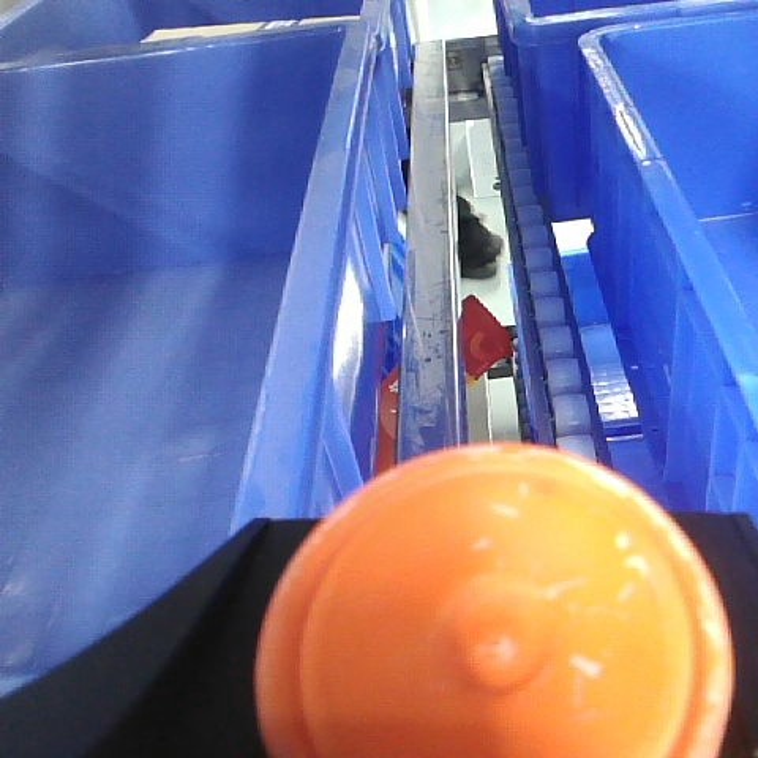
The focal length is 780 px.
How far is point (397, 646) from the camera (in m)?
0.077
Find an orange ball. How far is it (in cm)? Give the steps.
Position in the image: (499, 600)
Edge pixels: (272, 600), (719, 600)
Size in pixels = 719 - 272 = 447 px
Actual size ~ 4.7 cm
Distance from the camera = focal length * actual size / size in pixels = 780 * 4.7 / 447 = 8.2 cm
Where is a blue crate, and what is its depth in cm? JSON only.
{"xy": [539, 30], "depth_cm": 58.0}
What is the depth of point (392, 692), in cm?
7.5
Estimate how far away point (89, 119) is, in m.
0.556
